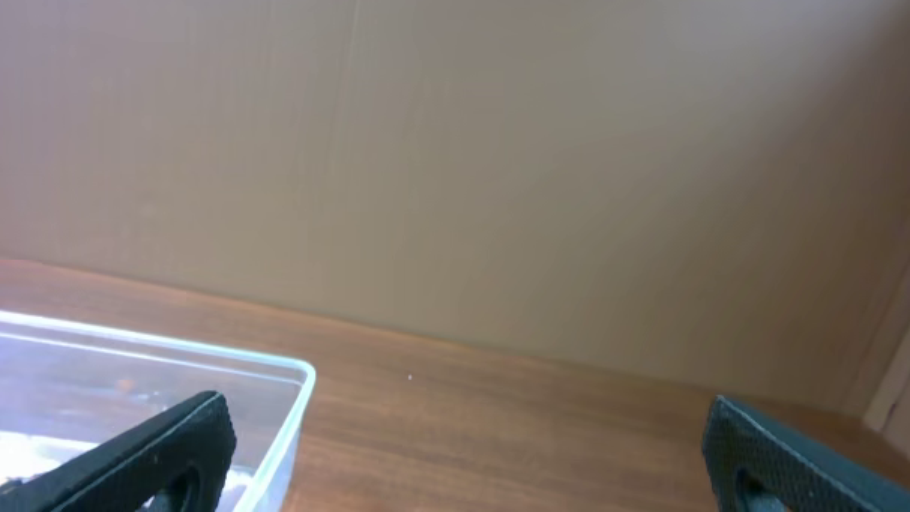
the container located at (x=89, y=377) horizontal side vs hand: left
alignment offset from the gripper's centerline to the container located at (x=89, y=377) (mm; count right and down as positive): (-281, 168)
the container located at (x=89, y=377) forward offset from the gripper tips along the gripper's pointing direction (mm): 206
